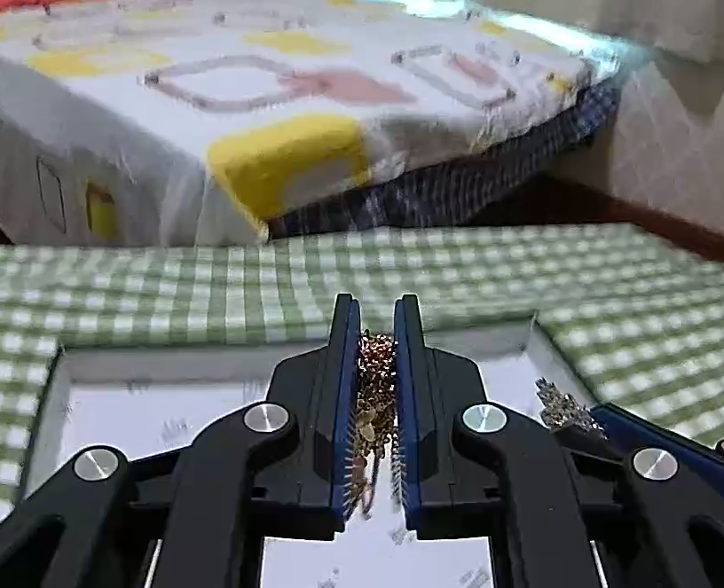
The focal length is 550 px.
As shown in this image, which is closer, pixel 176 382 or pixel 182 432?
pixel 182 432

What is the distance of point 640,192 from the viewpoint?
5.385ft

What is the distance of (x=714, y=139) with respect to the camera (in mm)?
1407

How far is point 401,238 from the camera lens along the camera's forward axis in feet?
1.86

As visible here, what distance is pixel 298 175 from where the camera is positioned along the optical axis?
583 mm

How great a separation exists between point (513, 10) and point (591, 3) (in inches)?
11.00

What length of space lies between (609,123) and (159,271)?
1.59 meters

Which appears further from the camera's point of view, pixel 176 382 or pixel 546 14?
pixel 546 14

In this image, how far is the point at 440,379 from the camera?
0.10m

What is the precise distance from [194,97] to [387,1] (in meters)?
1.43

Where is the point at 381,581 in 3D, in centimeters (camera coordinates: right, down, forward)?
(0.8, 15.0, 25.5)

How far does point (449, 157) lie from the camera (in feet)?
2.74

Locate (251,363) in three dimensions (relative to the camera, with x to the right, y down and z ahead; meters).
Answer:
(-0.072, 0.047, 0.355)

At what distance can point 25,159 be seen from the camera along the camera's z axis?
0.79 meters

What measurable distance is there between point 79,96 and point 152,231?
0.752 ft

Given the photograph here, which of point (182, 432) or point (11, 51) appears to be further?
point (11, 51)

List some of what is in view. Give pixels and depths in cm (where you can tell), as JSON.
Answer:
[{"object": "bed", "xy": [236, 85], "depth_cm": 70.5}, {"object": "gold chain necklace", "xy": [375, 387]}]

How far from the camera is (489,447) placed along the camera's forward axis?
0.08m
